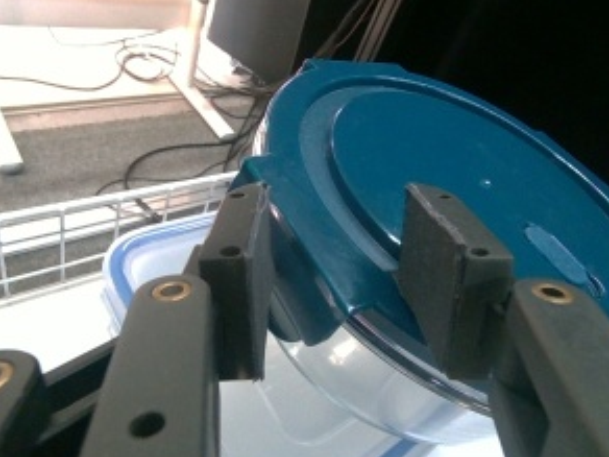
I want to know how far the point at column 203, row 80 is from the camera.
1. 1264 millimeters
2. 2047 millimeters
2. 2047 millimeters
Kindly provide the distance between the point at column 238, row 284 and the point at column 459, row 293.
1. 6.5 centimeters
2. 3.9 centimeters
2. 3.9 centimeters
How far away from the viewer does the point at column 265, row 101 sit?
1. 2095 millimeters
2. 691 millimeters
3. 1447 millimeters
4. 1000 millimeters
1. 2095 millimeters
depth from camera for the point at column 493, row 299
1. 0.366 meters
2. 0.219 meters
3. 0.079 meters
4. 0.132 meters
3. 0.079 meters
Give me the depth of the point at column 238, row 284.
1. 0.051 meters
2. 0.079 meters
2. 0.079 meters
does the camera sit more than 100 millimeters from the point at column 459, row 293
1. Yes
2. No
2. No
